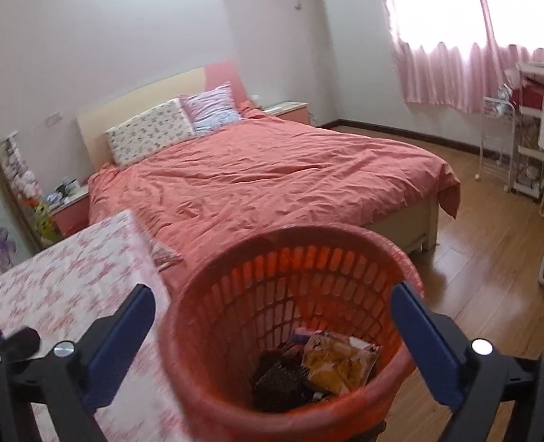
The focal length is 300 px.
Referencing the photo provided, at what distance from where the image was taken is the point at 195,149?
195.2 cm

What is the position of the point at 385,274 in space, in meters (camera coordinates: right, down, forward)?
(0.134, 0.065, 0.327)

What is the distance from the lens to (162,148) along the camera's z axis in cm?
212.2

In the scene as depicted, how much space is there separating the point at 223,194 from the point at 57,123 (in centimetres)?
192.6

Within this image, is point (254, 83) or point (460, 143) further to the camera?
point (254, 83)

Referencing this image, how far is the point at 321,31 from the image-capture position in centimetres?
273.2

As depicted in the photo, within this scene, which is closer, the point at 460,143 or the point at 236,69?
the point at 460,143

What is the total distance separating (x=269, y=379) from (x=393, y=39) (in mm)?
2610

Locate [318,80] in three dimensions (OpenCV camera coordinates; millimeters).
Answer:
(520, -1556, 2970)

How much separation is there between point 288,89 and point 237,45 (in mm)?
722

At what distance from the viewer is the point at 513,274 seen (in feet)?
3.156

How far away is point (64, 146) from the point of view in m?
2.013

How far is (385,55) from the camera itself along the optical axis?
2257 millimetres

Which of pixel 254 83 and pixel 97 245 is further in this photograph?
pixel 254 83

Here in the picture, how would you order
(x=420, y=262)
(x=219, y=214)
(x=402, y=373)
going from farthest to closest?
(x=420, y=262) > (x=219, y=214) > (x=402, y=373)

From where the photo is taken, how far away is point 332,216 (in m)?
0.867

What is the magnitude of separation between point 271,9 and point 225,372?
10.219 feet

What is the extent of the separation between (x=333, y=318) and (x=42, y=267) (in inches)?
22.61

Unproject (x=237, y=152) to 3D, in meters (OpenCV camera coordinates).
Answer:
(-0.200, -0.393, 1.665)

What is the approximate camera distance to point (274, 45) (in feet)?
8.503

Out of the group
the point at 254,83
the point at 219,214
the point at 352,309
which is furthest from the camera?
the point at 254,83

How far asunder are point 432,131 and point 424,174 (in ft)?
5.314

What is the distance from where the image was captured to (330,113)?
3.190 meters
